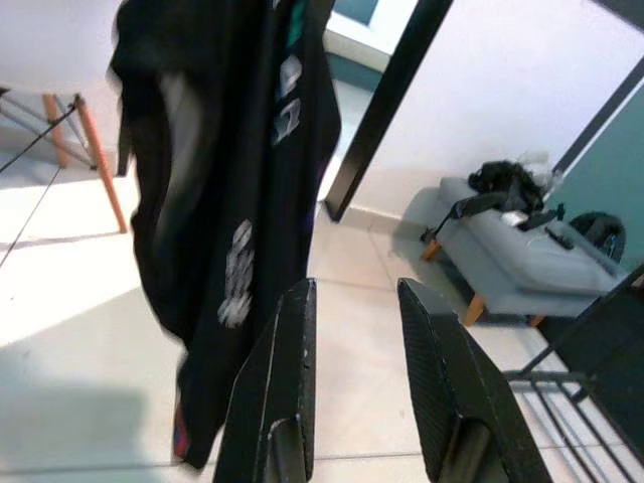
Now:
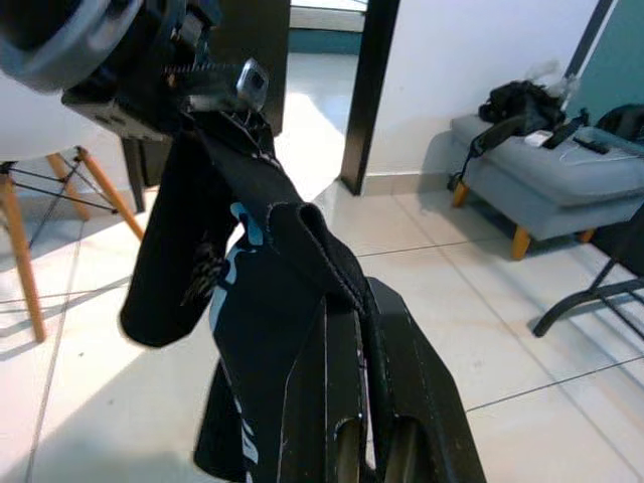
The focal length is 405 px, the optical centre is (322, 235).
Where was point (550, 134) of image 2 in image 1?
[526, 218]
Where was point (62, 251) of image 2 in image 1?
[30, 190]
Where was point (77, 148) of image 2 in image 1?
[76, 96]
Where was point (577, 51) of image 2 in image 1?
[568, 151]
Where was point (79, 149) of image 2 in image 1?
[78, 98]
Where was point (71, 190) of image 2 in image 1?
[57, 134]
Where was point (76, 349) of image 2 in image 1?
[10, 292]
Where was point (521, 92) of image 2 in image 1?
[510, 172]
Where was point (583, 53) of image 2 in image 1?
[573, 154]
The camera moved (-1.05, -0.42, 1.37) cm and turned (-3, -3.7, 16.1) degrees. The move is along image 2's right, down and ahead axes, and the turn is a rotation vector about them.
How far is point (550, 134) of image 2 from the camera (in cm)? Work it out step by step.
Match in image 1: (526, 218)
Lens distortion: small
Corrected for the turn = (526, 218) rotated by (3, 3.7, -16.1) degrees = (545, 134)
Disparity in x = 545 − 550 = -5 px, too small to triangulate
Depth ≈ 119.6 cm
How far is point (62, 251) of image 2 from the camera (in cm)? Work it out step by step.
Match in image 1: (30, 190)
Lens distortion: small
Corrected for the turn = (30, 190) rotated by (3, 3.7, -16.1) degrees = (63, 247)
Disparity in y = 247 − 251 = -4 px, too small to triangulate
Depth ≈ 107.6 cm
